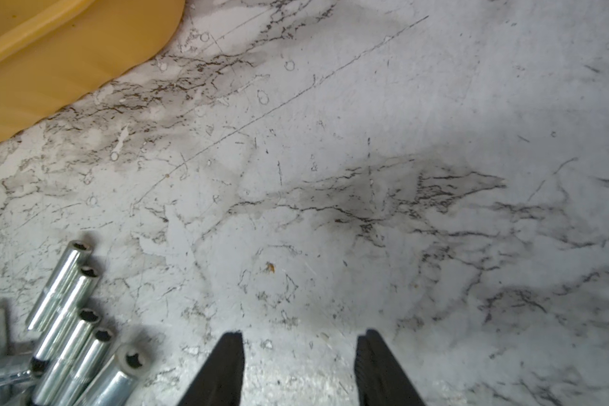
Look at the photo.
- Looking at the image, does the long socket at pixel (45,392) sit to the right of the end effector?
- No.
- Please state the horizontal and vertical adjustment that aligns the gripper's axis with the shiny steel socket at pixel (103,400).
- Needs 9.6 cm left and 7.3 cm down to point at the shiny steel socket at pixel (103,400).
- How far is the long socket at pixel (45,392) beyond where the jaws currently end, along the gripper axis?
- 3.7 cm ahead.
- End effector frame, image vertical: up or down toward the long socket at pixel (45,392)?
- Shift down.
